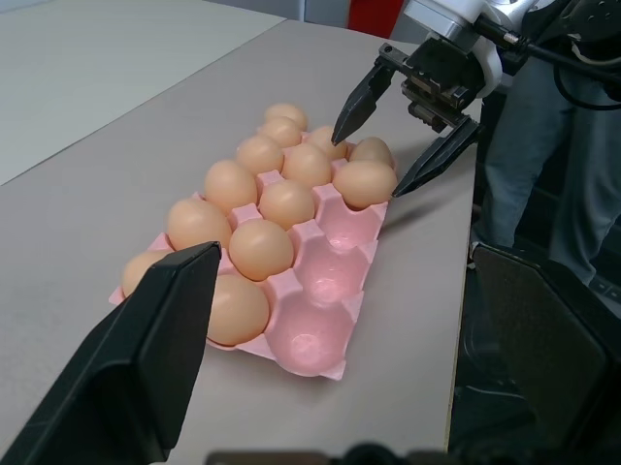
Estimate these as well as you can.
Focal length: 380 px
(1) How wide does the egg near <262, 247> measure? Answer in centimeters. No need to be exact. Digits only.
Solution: 4
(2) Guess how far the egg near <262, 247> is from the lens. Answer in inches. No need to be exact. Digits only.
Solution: 9
